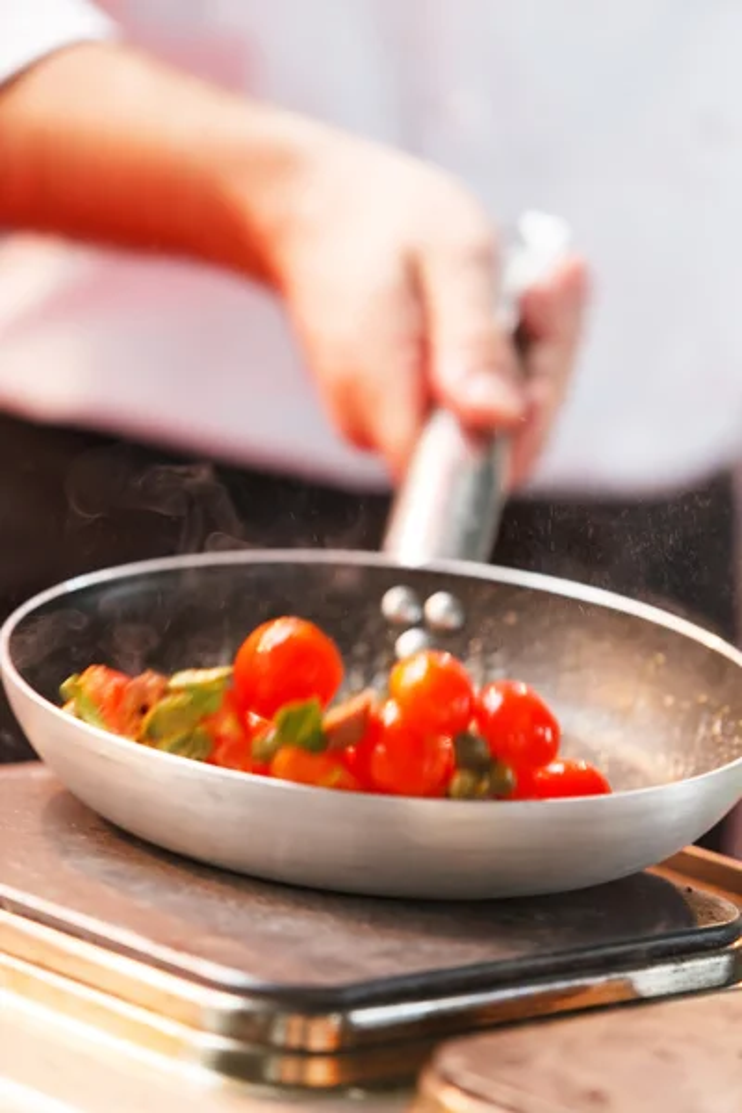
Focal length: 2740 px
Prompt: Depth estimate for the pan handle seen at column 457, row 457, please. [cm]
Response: That's 87.7 cm.

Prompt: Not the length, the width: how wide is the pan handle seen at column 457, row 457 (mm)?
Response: Probably around 26 mm.

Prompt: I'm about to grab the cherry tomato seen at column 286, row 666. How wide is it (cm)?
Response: Around 3.1 cm, I'd say.

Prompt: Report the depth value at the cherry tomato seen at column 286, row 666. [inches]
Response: Looks like 30.2 in.

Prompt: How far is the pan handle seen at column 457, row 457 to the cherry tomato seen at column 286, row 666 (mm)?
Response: My estimate is 136 mm.

